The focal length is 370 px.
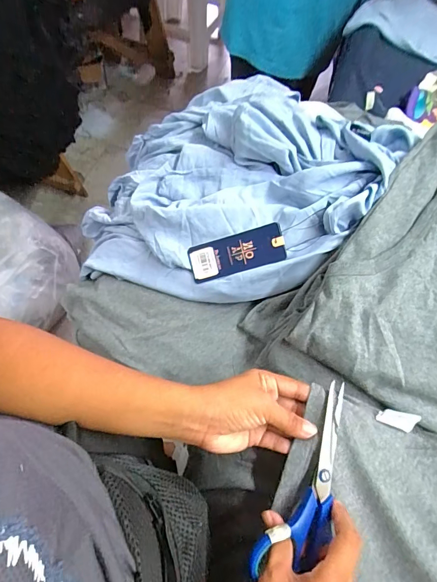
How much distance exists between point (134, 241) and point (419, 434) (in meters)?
0.408

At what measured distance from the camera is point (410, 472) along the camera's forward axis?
340mm

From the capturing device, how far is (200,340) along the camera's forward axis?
1.534 ft

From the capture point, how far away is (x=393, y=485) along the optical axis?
333mm

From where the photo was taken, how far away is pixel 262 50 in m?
1.099

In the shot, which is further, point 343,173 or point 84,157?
point 84,157

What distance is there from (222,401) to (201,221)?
0.235 meters

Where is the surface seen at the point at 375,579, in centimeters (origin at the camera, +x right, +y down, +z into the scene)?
(13.7, 25.1, 31.8)

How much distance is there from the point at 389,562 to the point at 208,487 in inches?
7.17

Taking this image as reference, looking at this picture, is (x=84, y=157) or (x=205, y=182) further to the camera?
(x=84, y=157)

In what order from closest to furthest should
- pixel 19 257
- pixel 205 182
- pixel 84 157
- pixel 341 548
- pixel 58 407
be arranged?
pixel 341 548 < pixel 58 407 < pixel 205 182 < pixel 19 257 < pixel 84 157

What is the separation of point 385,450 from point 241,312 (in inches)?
8.74

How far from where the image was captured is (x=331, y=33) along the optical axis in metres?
1.017

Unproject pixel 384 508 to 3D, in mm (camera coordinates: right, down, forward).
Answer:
(147, 193, 324)

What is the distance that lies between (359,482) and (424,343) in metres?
0.144

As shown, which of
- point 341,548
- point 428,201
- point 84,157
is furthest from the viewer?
point 84,157

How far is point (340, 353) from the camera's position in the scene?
35.6 cm

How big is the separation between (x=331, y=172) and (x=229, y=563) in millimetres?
426

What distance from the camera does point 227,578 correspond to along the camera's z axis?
356 mm

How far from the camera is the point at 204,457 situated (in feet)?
1.400

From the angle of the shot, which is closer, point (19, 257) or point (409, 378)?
point (409, 378)

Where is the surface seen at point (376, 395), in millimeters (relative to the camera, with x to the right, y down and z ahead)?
(157, 103, 362)

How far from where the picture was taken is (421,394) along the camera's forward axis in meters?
0.352
